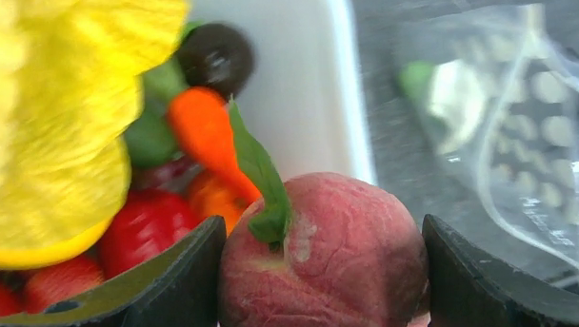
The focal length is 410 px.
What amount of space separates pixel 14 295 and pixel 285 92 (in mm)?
208

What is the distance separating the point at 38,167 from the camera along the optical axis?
0.696 feet

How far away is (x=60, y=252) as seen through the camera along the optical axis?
0.697ft

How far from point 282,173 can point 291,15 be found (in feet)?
0.38

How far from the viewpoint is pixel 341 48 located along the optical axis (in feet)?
0.86

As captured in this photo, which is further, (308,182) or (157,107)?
(157,107)

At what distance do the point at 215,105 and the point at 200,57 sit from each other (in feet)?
0.15

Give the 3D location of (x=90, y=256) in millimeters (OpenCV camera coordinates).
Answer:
(-117, 55, 255)

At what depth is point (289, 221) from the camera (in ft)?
0.37

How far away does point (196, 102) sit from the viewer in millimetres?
287

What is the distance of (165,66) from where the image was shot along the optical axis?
29.3 cm

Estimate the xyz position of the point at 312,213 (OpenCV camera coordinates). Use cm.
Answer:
(0.7, 1.4, 11.1)

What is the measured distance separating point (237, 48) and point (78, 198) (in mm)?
162

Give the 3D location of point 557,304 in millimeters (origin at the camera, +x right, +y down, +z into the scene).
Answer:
(46, 24, 65)

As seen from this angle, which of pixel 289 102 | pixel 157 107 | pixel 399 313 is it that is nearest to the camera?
pixel 399 313

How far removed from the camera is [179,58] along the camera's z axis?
1.016 feet

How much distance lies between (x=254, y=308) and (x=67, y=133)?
0.16 meters

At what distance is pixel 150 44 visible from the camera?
8.90 inches

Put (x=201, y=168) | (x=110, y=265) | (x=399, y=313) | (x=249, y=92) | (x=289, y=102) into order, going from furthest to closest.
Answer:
(x=249, y=92) > (x=201, y=168) > (x=289, y=102) > (x=110, y=265) > (x=399, y=313)

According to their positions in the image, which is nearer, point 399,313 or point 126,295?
point 126,295

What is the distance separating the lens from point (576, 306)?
0.210 ft

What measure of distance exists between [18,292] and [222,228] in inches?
6.85

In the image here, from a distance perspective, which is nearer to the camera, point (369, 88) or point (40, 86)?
point (40, 86)
